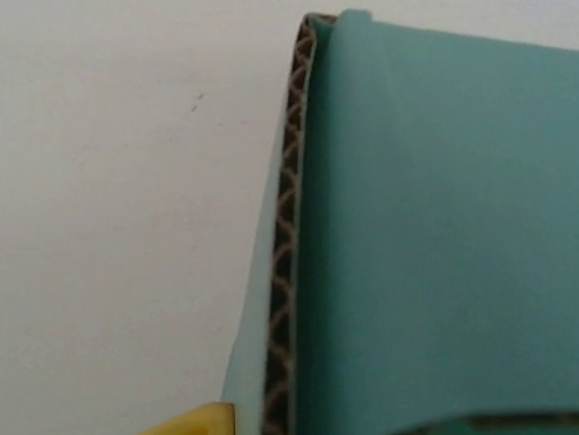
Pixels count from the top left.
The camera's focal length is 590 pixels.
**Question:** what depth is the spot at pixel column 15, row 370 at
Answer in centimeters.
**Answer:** 13 centimeters

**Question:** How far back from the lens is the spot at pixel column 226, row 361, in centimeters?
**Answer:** 13 centimeters

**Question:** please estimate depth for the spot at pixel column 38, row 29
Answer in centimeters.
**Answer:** 16 centimeters

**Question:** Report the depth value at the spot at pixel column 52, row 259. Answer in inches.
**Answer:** 5 inches

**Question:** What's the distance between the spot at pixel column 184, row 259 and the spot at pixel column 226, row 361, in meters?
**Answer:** 0.03 meters

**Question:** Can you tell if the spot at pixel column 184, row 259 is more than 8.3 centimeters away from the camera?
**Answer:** Yes

